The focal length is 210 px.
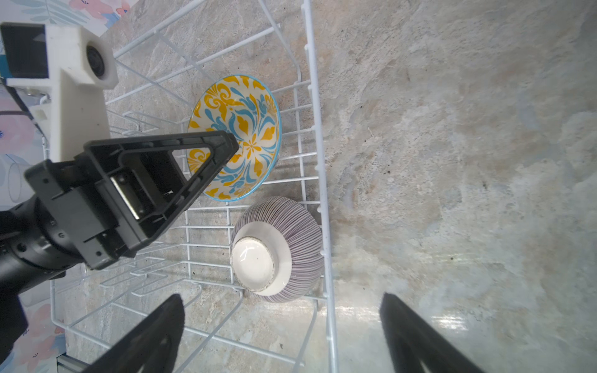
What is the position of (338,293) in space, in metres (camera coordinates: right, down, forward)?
(0.066, 0.118, 0.246)

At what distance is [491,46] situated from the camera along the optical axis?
0.18m

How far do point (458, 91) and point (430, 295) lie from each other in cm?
18.5

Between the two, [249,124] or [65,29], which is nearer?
[65,29]

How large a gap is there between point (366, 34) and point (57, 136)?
284mm

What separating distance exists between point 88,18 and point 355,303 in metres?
0.71

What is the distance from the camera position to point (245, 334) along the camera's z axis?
0.997ft

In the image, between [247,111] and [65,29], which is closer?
[65,29]

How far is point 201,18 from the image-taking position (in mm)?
336

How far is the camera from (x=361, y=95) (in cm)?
23.2

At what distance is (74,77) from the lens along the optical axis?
0.445 feet

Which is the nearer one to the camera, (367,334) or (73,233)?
(73,233)

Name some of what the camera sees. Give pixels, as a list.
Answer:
- patterned bowl (238, 138)

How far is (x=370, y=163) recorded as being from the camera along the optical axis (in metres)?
0.23

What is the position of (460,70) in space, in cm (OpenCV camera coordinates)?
(16.6, -10.1, 19.4)

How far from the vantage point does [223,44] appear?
12.52 inches

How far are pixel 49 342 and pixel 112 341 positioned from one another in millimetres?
306

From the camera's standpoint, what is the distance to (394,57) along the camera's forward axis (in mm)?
218
